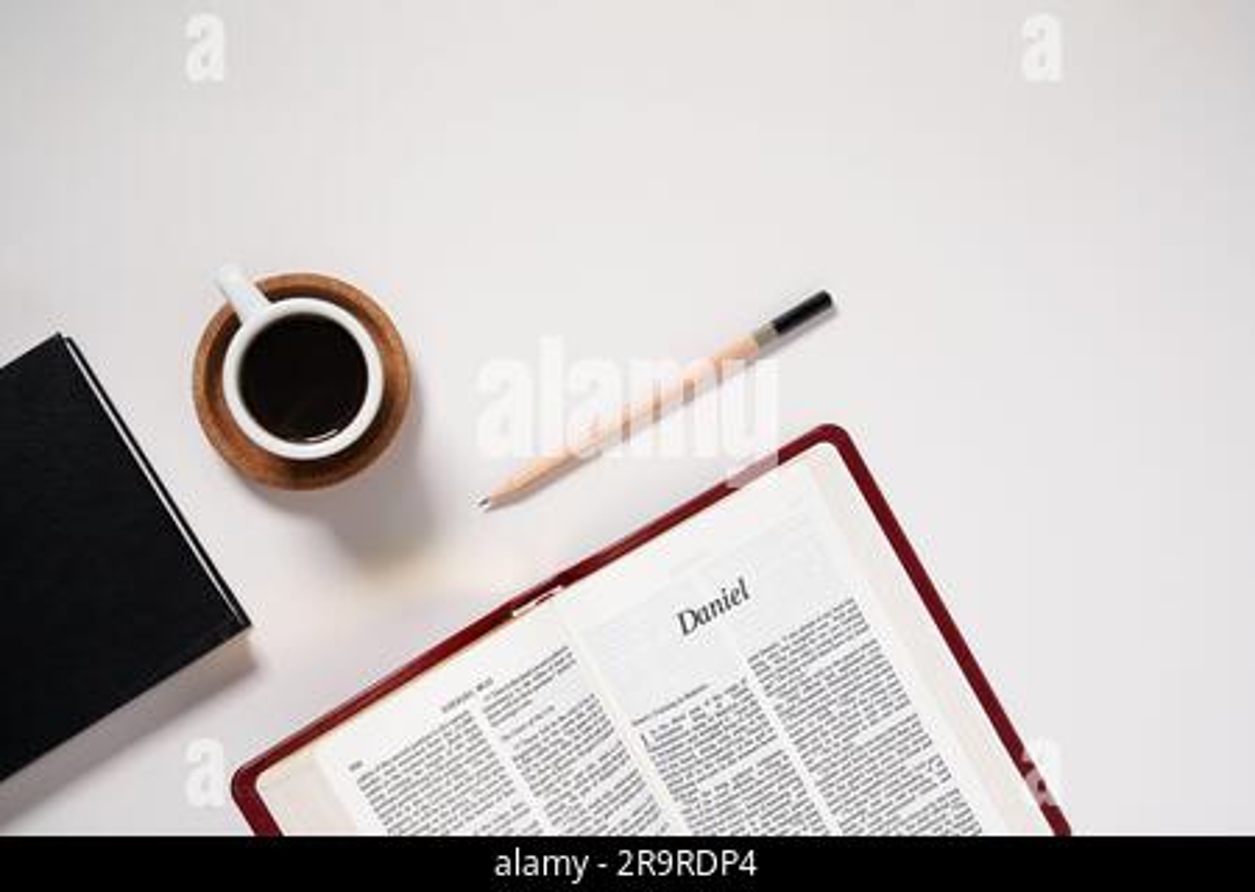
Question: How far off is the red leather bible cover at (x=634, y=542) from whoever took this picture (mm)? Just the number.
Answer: 815

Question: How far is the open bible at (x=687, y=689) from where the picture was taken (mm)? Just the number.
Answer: 825

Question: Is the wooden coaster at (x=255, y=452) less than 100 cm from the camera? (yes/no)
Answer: Yes

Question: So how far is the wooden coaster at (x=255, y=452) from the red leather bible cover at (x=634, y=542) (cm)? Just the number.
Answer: 16.4

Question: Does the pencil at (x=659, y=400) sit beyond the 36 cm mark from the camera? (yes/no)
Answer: Yes

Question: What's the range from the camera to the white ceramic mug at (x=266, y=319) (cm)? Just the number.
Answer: 76.2

